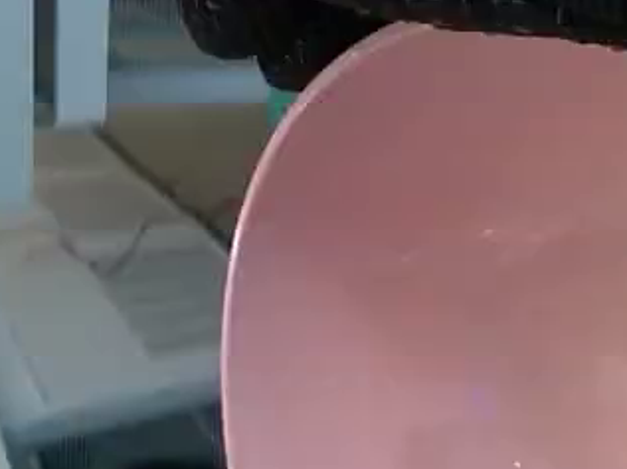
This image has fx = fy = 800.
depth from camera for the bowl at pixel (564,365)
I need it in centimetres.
Roughly 17 centimetres from the viewpoint.
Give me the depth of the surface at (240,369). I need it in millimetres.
Its depth is about 160 millimetres.
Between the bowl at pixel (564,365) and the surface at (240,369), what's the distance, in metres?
About 0.07 metres.
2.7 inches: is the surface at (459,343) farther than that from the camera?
Yes.
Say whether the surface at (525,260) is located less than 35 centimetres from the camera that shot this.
Yes.
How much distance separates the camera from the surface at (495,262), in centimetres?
I'd say 15 centimetres.
